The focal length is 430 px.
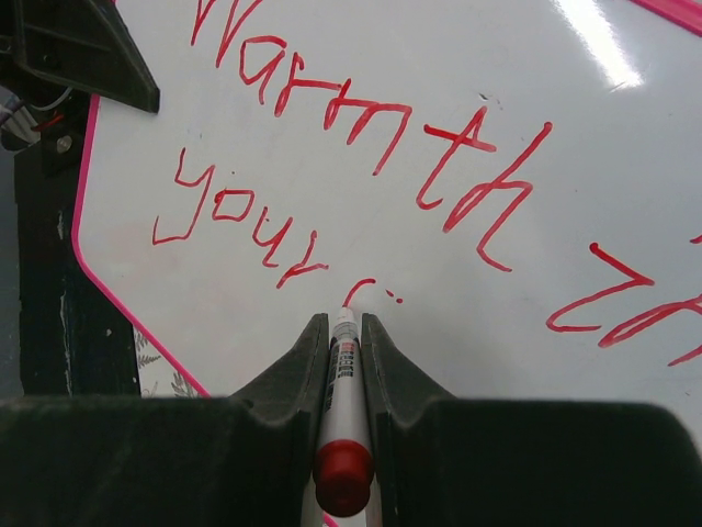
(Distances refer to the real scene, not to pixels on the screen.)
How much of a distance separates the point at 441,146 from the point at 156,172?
163mm

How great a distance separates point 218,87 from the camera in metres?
0.203

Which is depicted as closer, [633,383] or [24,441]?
[24,441]

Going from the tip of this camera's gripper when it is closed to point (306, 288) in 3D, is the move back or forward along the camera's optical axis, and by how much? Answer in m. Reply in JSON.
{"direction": "forward", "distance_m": 0.054}

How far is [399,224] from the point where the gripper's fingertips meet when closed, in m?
0.049

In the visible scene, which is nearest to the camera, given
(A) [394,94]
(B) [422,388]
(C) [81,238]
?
(B) [422,388]

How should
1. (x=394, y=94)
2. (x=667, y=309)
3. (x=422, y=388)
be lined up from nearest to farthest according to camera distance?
1. (x=422, y=388)
2. (x=667, y=309)
3. (x=394, y=94)

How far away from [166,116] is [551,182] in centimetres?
19.0

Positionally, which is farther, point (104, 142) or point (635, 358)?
point (104, 142)

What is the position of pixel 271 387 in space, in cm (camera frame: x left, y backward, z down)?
(1.6, -8.7, 2.4)

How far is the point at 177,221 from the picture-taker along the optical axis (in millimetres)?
240

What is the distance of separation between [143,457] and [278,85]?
0.596 feet

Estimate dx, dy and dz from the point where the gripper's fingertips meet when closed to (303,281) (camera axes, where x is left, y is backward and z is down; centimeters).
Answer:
(2.1, -5.4, -1.3)

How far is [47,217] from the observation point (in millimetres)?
425

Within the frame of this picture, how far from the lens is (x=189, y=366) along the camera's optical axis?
26.0 centimetres

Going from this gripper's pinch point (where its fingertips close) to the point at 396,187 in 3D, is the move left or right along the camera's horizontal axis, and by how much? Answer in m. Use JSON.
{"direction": "right", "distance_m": 0.019}

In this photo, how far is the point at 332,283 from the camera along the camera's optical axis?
19.5cm

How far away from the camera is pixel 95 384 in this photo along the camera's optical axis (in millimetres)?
351

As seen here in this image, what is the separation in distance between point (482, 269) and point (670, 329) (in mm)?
61

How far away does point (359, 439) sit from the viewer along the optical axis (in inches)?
3.12

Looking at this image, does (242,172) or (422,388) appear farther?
(242,172)

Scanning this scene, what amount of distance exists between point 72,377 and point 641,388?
40.0 cm

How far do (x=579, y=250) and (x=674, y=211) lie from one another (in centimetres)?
2.8

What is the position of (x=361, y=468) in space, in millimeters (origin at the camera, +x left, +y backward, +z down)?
(-2, -73, 34)

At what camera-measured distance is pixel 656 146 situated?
0.127 m

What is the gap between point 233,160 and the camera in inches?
8.26

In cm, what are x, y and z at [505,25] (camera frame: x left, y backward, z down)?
(-5.0, -14.0, -7.9)
